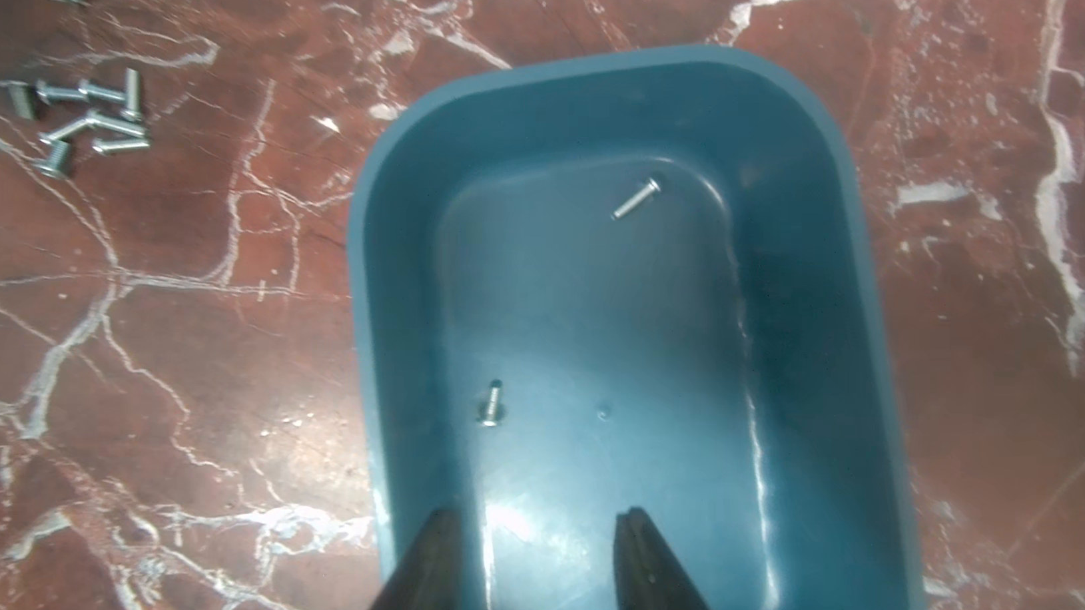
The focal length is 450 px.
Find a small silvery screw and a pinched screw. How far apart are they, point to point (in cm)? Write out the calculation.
Small silvery screw: pixel (650, 188), depth ≈ 20.7 cm
Pinched screw: pixel (55, 166), depth ≈ 20.7 cm
Difference across the image ≈ 27.5 cm
Depth difference = 20.7 - 20.7 = 0.0 cm
Total distance = √(difference across the image² + depth difference²) = √(27.5² + 0.0²) = 27.5 cm
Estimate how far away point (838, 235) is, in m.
0.141
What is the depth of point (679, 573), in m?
0.075
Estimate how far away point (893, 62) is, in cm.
21.5
